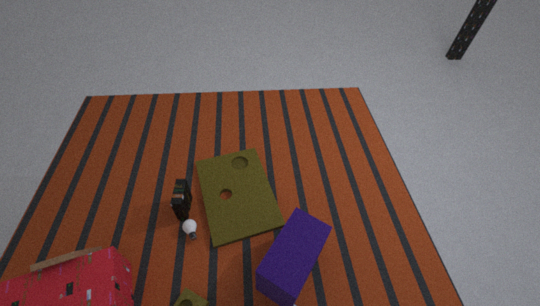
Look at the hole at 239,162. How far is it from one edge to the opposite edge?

3.6 cm.

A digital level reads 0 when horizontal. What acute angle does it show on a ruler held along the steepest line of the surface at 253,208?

0 deg.

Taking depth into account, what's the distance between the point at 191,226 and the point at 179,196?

5.7 cm.

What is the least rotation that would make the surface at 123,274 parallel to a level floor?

90 deg.

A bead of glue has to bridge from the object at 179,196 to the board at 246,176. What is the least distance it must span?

1.9 cm.

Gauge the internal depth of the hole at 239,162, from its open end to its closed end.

0.6 cm.

